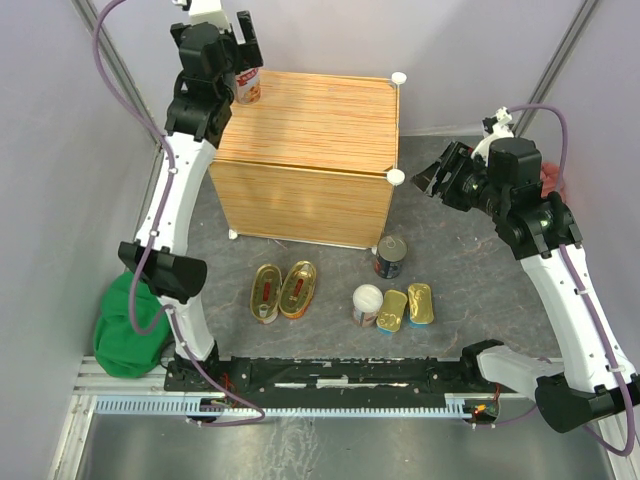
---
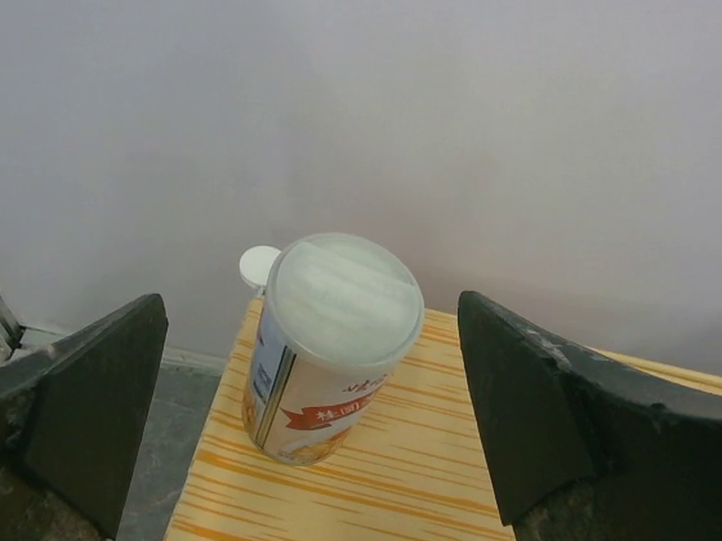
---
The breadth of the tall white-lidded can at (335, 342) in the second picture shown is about 2.5 inches.
